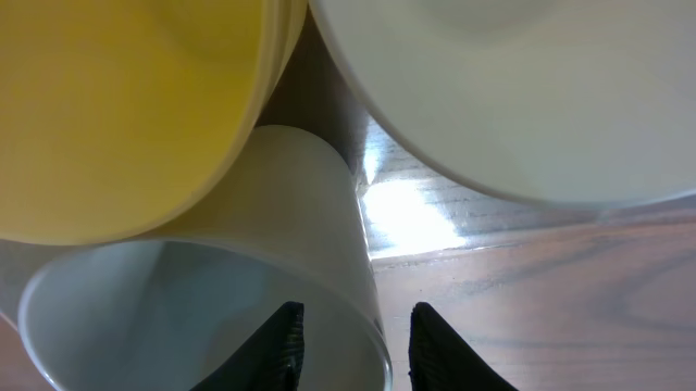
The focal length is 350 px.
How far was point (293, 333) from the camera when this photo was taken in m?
0.086

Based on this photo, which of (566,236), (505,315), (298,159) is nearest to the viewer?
(298,159)

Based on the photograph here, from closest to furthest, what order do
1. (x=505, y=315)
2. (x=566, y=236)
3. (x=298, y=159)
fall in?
(x=298, y=159), (x=566, y=236), (x=505, y=315)

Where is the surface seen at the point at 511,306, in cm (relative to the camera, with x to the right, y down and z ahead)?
(8.4, 5.7, 18.3)

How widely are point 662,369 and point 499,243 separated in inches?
5.73

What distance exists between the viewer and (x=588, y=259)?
16.5 cm

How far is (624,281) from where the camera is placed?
17.1 centimetres

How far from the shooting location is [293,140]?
0.120 m

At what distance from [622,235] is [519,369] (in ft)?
0.339

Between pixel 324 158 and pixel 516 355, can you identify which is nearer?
pixel 324 158

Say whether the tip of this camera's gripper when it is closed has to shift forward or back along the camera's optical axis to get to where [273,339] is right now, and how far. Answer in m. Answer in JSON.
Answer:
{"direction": "back", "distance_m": 0.022}

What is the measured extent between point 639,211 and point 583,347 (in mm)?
93

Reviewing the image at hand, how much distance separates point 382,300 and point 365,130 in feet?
0.302

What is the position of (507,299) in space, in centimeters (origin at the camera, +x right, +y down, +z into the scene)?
(8.0, 5.2, 18.0)

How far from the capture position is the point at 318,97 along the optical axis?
0.130 meters

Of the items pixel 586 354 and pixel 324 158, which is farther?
pixel 586 354

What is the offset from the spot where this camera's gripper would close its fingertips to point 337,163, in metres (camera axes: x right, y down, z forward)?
(-0.004, -0.046, 0.033)

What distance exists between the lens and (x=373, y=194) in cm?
15.0

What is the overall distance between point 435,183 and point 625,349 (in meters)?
0.159

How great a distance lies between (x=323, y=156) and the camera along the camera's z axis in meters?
0.121

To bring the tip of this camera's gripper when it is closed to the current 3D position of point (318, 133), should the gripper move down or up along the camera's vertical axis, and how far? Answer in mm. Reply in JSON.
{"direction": "up", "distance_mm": 59}

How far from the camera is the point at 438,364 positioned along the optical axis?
65 millimetres

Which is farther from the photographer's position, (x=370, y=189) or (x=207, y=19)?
(x=370, y=189)

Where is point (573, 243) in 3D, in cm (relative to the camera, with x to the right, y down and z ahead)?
(10.2, 2.1, 16.0)

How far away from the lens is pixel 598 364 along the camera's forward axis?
205 mm

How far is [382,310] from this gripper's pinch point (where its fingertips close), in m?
0.096

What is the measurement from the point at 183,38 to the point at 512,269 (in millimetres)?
168
